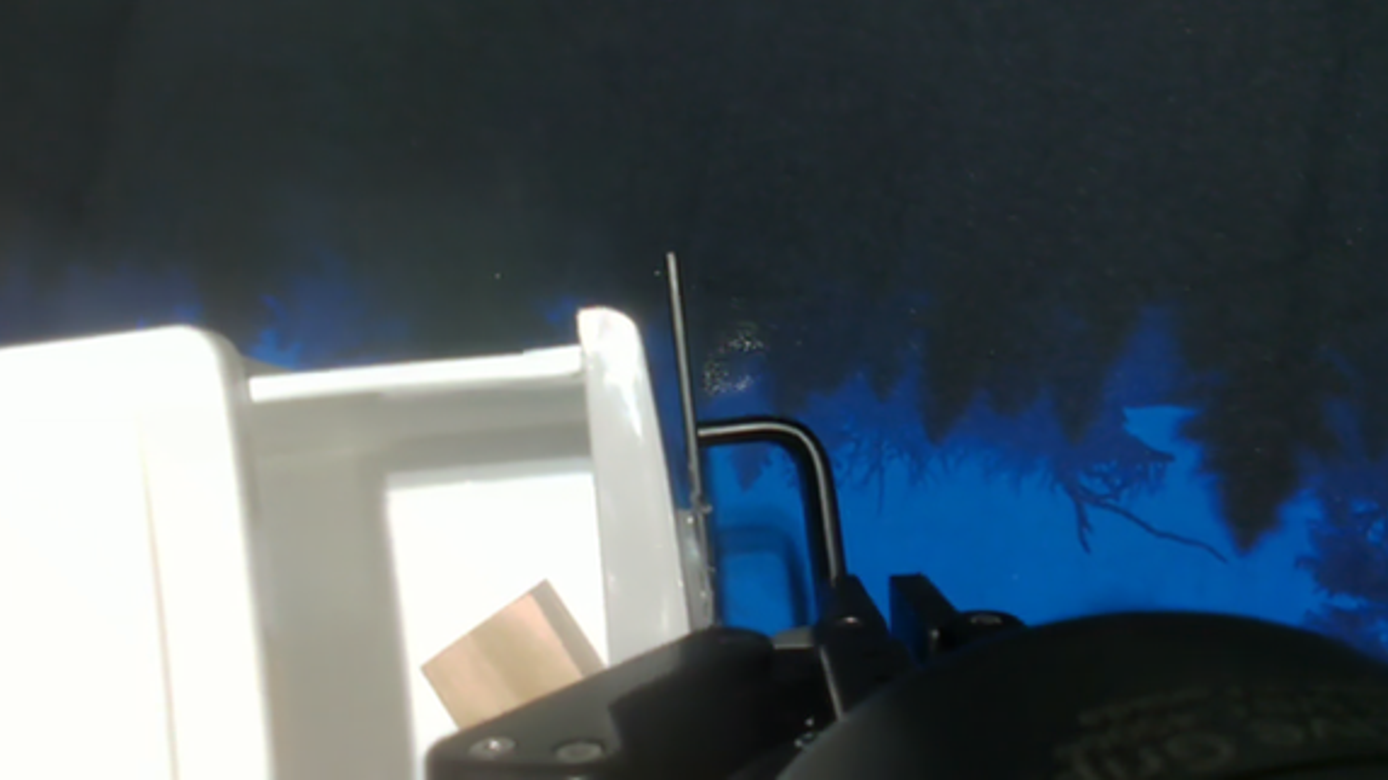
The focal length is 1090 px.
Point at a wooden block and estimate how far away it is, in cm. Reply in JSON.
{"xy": [524, 655], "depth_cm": 24.6}
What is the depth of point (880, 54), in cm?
40.1
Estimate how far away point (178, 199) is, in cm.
40.0
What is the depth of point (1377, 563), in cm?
37.3
